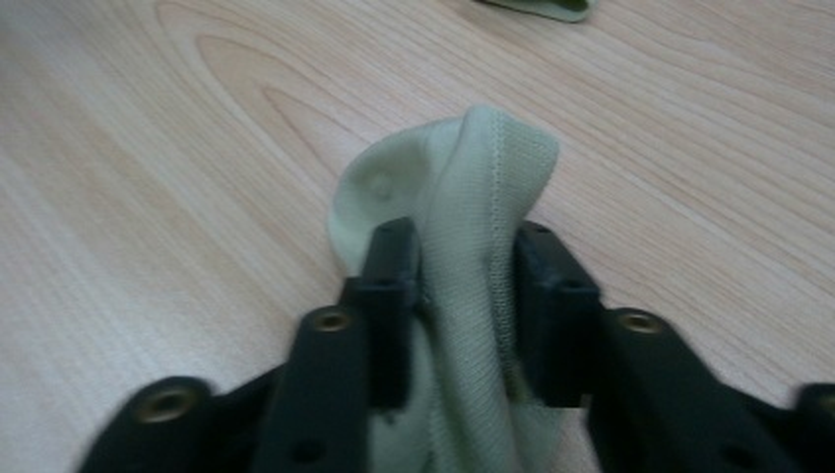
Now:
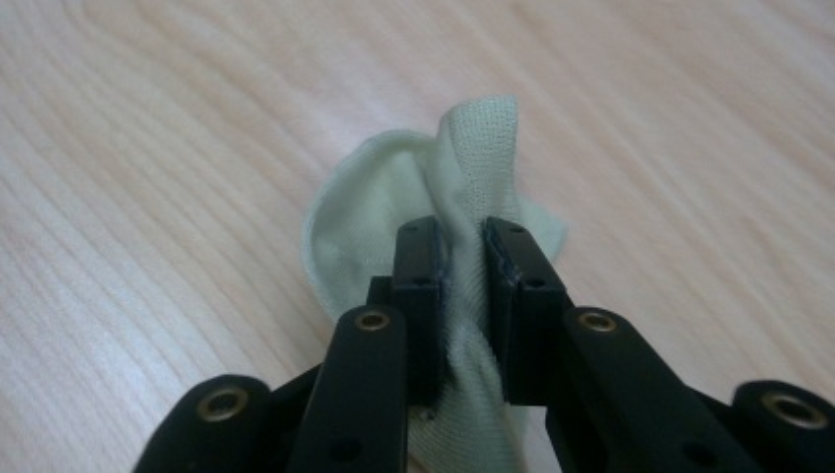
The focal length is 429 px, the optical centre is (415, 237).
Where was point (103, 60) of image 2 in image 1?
out of view
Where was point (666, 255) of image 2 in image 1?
out of view
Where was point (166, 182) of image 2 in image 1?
out of view
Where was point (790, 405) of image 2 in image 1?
on the gripper
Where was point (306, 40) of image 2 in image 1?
out of view
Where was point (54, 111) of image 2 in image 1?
out of view
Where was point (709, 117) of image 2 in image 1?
out of view
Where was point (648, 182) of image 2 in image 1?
out of view
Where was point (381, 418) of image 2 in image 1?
on the gripper
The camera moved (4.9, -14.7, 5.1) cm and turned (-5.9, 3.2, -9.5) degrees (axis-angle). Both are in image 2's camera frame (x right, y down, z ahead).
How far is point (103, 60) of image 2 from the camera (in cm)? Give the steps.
In image 1: out of view, so can't triangulate
Depth ≈ 13.5 cm
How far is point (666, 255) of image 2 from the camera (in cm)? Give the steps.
In image 1: out of view, so can't triangulate
Depth ≈ 13.9 cm
